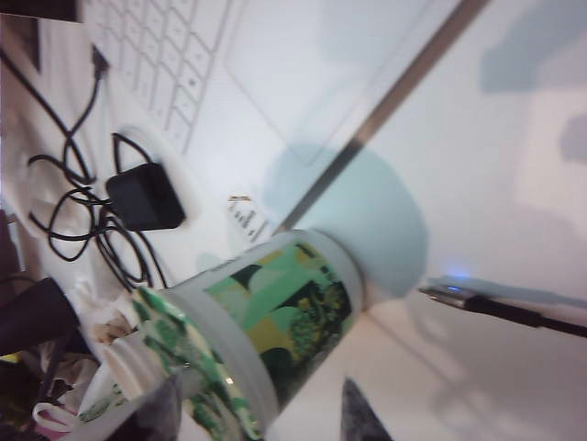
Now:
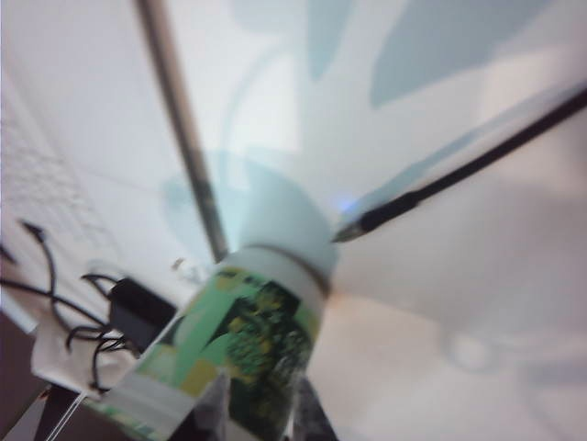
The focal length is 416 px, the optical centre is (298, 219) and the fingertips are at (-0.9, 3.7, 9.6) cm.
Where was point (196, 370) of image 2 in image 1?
[262, 325]
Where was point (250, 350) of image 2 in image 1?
[306, 333]
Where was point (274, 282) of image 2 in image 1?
[342, 284]
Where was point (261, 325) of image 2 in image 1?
[321, 316]
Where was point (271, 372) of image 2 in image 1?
[310, 360]
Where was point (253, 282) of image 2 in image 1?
[327, 274]
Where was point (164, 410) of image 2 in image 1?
[227, 345]
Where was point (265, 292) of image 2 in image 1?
[333, 289]
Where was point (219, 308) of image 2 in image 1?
[295, 280]
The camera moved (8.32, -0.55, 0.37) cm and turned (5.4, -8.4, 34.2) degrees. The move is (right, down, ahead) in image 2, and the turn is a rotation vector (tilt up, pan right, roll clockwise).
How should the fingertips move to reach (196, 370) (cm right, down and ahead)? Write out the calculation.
Same point in image 1: (262, 325)
Lens distortion: small
With the camera's turn undone = (262, 325) rotated by (-5.4, 8.4, -34.2) degrees = (400, 351)
Disparity in x = 400 − 196 = 204 px
Pixels from centre = 400 − 298 = 102 px
Depth = (focal length × move right − pixels from centre × move ahead) ÷ disparity = (416 × 8.32 − 102 × 0.37) ÷ 204 = (3461.12 − 37.74) ÷ 204 = 3423.38 ÷ 204 = 16.8 cm
Right of the camera = (x − centre x) × depth ÷ focal length = (196 − 298) × 16.8 ÷ 416 = -4.1 cm
Down from the camera = (y − centre y) × depth ÷ focal length = (370 − 219) × 16.8 ÷ 416 = 6.1 cm
From the fingertips = (right, down, depth) − fingertips = (-4.1, 6.1, 16.8) − (-0.9, 3.7, 9.6) = (-3.2, 2.4, 7.2) cm
Between the fingers? no
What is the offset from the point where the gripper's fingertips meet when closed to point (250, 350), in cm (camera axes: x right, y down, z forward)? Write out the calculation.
Same point in image 1: (306, 333)
Lens distortion: small
With the camera's turn undone = (306, 333) rotated by (-5.4, 8.4, -34.2) degrees = (444, 333)
Disparity in x = 444 − 250 = 194 px
Pixels from centre = 444 − 298 = 146 px
Depth = (focal length × move right − pixels from centre × move ahead) ÷ disparity = (416 × 8.32 − 146 × 0.37) ÷ 194 = (3461.12 − 54.02) ÷ 194 = 3407.1 ÷ 194 = 17.6 cm
Right of the camera = (x − centre x) × depth ÷ focal length = (250 − 298) × 17.6 ÷ 416 = -2.0 cm
Down from the camera = (y − centre y) × depth ÷ focal length = (350 − 219) × 17.6 ÷ 416 = 5.5 cm
From the fingertips = (right, down, depth) − fingertips = (-2.0, 5.5, 17.6) − (-0.9, 3.7, 9.6) = (-1.1, 1.8, 8.0) cm
Between the fingers? no
